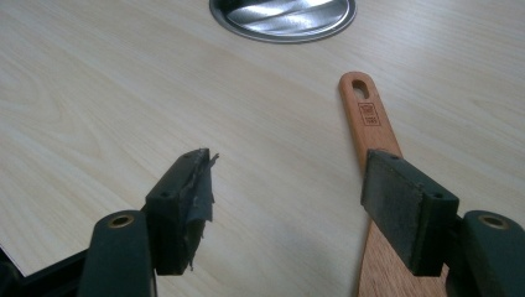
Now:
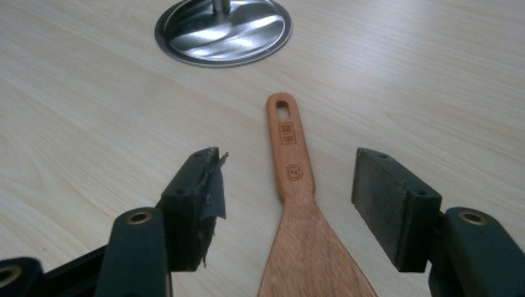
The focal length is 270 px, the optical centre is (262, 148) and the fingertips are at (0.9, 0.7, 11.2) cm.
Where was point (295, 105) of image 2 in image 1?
[373, 86]
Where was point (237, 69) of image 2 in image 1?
[301, 46]
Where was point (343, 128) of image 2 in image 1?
[427, 113]
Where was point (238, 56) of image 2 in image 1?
[301, 33]
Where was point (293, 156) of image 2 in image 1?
[379, 138]
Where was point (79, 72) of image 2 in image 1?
[132, 41]
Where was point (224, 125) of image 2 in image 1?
[294, 103]
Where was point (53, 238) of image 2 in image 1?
[110, 207]
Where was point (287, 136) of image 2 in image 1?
[370, 117]
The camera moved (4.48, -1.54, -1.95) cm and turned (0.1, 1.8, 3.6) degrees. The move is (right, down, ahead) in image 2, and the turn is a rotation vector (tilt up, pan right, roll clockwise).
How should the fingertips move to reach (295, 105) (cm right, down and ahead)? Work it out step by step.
In image 1: (373, 86)
Lens distortion: small
Without the rotation = (373, 86) rotated by (-0.1, -1.8, -3.6) degrees = (359, 81)
Parallax in x = 359 - 295 = 64 px
Pixels from centre = 359 - 262 = 97 px
Depth = (focal length · move right - pixels from centre · move ahead) / parallax = (270 · 4.48 - 97 · (-1.95)) / 64 = (1209.6 - (-189.15)) / 64 = 1398.75 / 64 = 21.9 cm
Right of the camera = (x - centre x) · depth / focal length = (295 - 262) · 21.9 / 270 = 2.7 cm
Down from the camera = (y - centre y) · depth / focal length = (105 - 148) · 21.9 / 270 = -3.5 cm
Offset = (right, down, depth) - fingertips = (2.7, -3.5, 21.9) - (0.9, 0.7, 11.2) = (1.8, -4.2, 10.7) cm
Between the fingers? no
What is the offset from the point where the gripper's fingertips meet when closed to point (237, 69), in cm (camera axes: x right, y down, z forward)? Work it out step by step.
In image 1: (301, 46)
Lens distortion: small
Without the rotation = (301, 46) rotated by (-0.1, -1.8, -3.6) degrees = (286, 45)
Parallax in x = 286 - 237 = 49 px
Pixels from centre = 286 - 262 = 24 px
Depth = (focal length · move right - pixels from centre · move ahead) / parallax = (270 · 4.48 - 24 · (-1.95)) / 49 = (1209.6 - (-46.8)) / 49 = 1256.4 / 49 = 25.6 cm
Right of the camera = (x - centre x) · depth / focal length = (237 - 262) · 25.6 / 270 = -2.4 cm
Down from the camera = (y - centre y) · depth / focal length = (69 - 148) · 25.6 / 270 = -7.5 cm
Offset = (right, down, depth) - fingertips = (-2.4, -7.5, 25.6) - (0.9, 0.7, 11.2) = (-3.3, -8.2, 14.4) cm
Between the fingers? no
